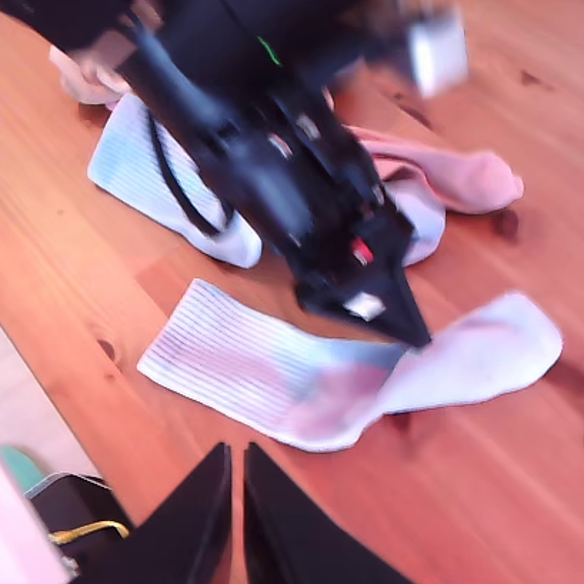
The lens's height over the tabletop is fourteen inches.
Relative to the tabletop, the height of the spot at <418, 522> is zero inches.
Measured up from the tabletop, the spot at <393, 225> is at five inches.
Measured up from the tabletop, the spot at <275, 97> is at seven inches.
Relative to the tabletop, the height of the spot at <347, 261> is four inches.
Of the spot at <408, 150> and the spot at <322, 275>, the spot at <408, 150> is lower.
